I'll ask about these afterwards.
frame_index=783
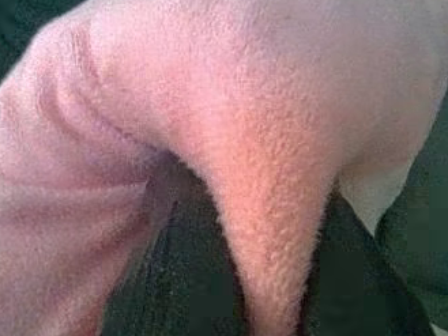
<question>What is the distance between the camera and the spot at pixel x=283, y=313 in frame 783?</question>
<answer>0.065 metres</answer>
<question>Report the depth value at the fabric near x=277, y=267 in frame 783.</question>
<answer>0.065 metres</answer>
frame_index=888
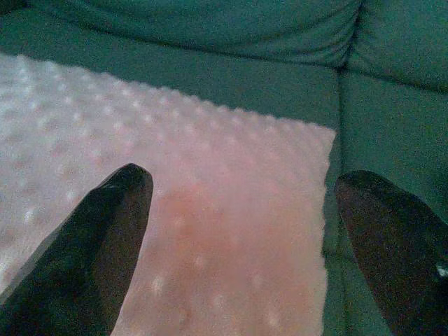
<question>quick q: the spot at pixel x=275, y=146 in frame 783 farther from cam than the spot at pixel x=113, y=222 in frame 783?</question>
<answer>no</answer>
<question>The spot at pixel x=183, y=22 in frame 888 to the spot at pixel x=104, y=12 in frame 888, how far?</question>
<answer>0.113 metres</answer>
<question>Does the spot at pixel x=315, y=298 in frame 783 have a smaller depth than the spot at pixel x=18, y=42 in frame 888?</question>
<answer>yes</answer>
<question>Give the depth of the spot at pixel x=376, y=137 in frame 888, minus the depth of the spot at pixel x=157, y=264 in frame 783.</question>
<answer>0.274 metres</answer>
